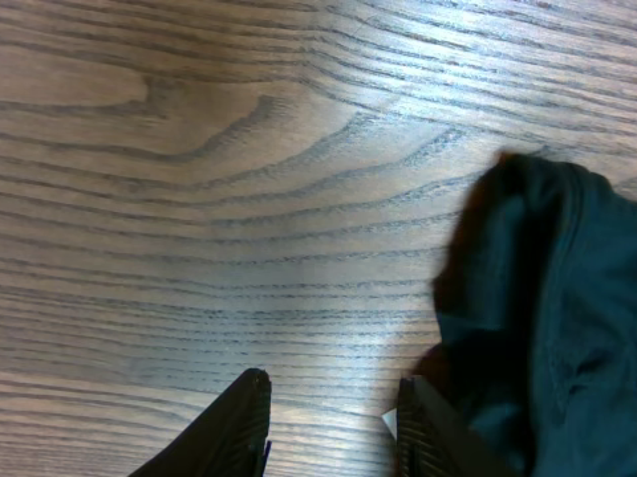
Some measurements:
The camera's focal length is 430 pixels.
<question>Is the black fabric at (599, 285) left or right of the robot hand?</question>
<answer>Right.</answer>
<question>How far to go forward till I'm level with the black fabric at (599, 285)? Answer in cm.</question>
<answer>6.2 centimeters.</answer>
